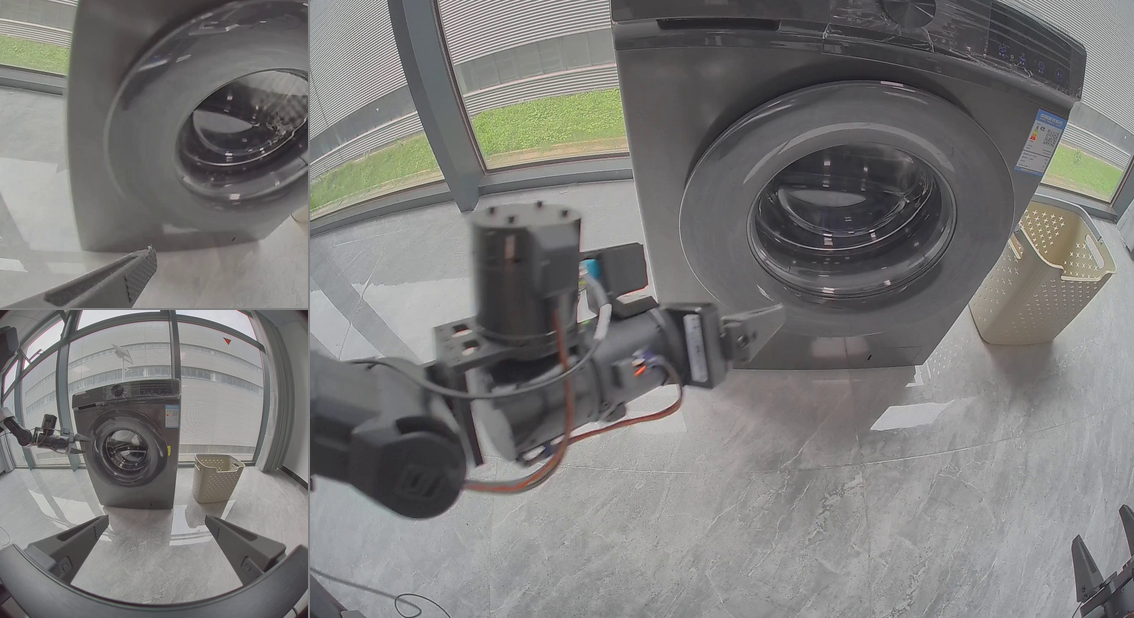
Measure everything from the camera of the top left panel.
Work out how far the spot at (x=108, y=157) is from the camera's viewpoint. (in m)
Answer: 0.31 m
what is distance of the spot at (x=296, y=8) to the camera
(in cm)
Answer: 18 cm
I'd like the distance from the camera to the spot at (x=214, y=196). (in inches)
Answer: 17 in
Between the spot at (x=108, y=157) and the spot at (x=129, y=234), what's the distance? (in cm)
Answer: 30 cm
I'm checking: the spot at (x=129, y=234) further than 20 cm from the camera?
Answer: yes
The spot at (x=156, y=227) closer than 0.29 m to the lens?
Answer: no
